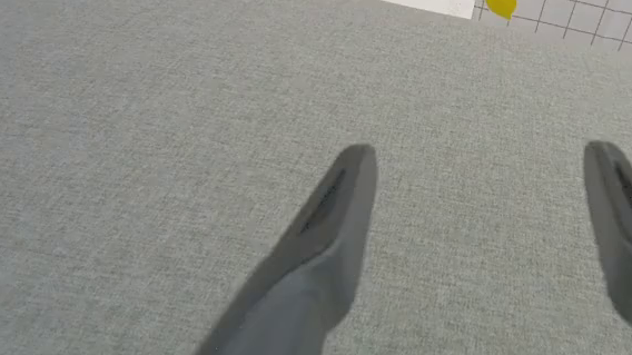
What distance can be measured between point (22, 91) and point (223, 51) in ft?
0.31

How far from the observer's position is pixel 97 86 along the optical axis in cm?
30.0

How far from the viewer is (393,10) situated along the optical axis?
38.9cm

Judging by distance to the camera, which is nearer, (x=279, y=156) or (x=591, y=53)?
(x=279, y=156)

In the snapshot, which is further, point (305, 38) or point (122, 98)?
point (305, 38)

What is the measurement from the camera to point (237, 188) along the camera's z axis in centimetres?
24.5

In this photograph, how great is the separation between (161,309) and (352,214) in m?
0.13

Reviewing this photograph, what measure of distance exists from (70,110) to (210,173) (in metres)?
0.08

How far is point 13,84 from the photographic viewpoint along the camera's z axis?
0.999 feet

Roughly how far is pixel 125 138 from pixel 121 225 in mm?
52

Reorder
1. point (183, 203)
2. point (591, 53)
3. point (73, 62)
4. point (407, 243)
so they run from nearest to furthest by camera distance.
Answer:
point (407, 243)
point (183, 203)
point (73, 62)
point (591, 53)

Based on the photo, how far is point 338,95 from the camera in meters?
0.29

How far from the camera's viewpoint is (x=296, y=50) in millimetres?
325

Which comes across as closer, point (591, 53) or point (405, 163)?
point (405, 163)

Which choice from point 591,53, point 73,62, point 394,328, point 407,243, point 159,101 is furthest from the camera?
point 591,53

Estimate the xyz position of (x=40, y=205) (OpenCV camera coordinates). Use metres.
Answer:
(-0.103, 0.009, 0.242)

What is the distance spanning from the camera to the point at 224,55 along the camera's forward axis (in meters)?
0.32

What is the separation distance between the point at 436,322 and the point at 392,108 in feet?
0.41

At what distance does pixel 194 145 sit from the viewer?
0.27 m

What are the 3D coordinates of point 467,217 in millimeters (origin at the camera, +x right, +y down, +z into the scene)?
(64, 17, 229)

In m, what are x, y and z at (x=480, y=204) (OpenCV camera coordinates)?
(0.070, 0.012, 0.233)

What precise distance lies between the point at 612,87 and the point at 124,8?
0.31 metres

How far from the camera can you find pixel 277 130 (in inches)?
10.68
